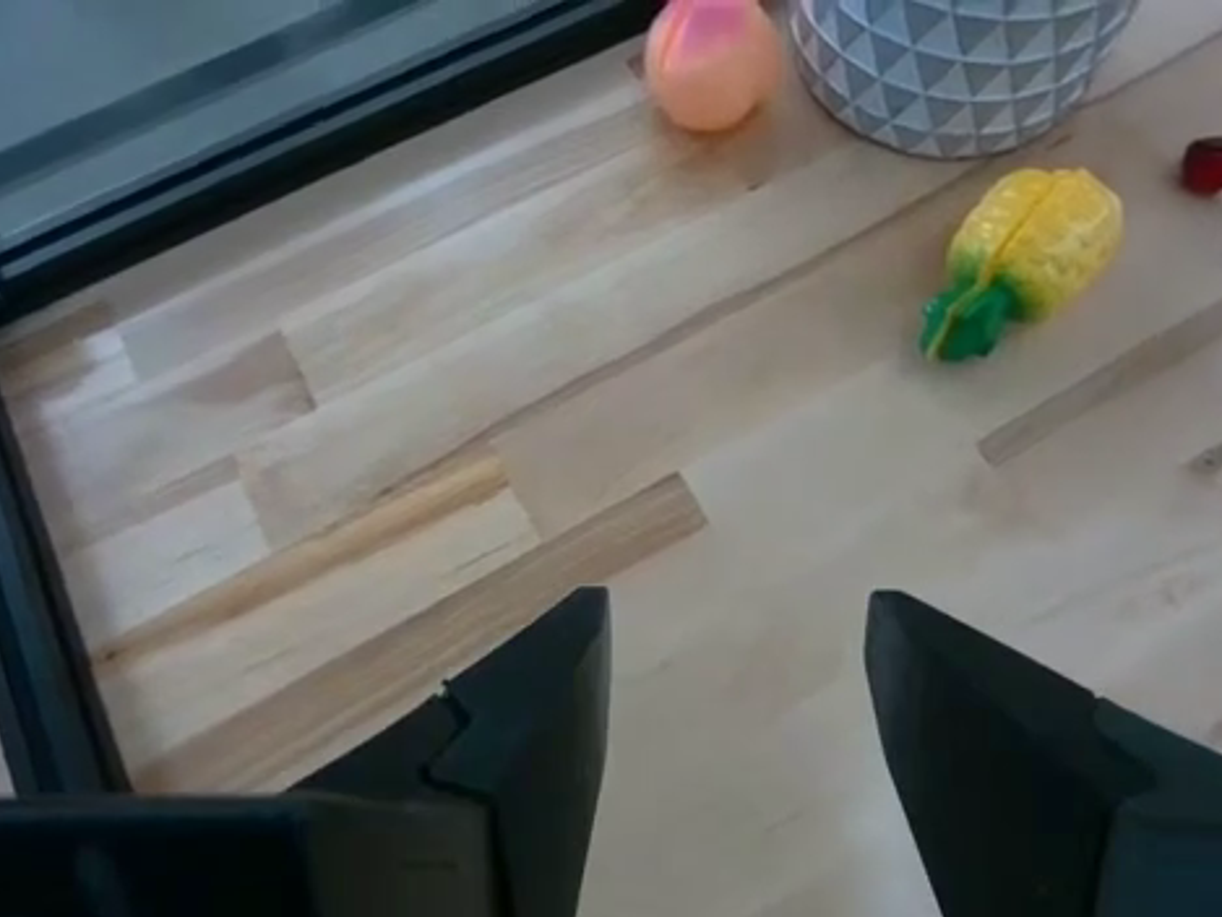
If the yellow pineapple were shoved to the right across the picture, would it head toward the edge or the middle?
Answer:
The edge
The white faceted plant pot at (949, 76) sits toward which compass direction, west or east, if this photo was taken with the camera level and looking south?
Answer:
West
A crop window starts centred on the image; to move it farther from the yellow pineapple, should it slide right or left?
Answer:
Left
